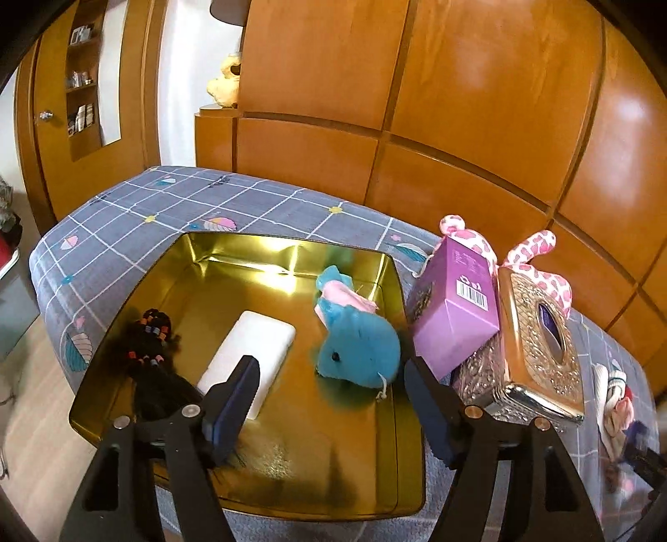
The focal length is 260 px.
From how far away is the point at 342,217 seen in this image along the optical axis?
18.26 inches

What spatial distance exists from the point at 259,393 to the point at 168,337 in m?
0.124

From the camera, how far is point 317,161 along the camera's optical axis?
52.8 centimetres

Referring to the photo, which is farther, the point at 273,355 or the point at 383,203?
the point at 383,203

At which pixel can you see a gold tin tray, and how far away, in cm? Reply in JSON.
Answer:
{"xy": [292, 504], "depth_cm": 14.6}

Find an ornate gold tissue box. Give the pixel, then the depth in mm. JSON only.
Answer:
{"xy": [537, 334], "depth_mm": 169}

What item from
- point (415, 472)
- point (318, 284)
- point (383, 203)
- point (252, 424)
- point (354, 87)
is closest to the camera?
point (415, 472)

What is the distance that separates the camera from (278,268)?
0.335m

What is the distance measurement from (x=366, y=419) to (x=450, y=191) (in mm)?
446

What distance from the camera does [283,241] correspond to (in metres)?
0.313

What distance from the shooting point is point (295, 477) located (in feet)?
0.537

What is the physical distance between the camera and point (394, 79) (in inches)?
13.84

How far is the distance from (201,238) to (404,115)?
16.53 inches

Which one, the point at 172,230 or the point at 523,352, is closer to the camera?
the point at 523,352

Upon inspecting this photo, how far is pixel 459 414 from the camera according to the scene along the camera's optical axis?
7.1 cm

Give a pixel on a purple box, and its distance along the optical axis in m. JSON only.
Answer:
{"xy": [454, 308], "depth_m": 0.187}

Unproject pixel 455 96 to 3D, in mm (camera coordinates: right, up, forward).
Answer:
(225, 355, 326)

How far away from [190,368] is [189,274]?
0.471ft

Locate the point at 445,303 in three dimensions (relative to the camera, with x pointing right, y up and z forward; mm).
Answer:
(89, -10, 187)

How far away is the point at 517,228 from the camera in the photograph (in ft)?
1.383
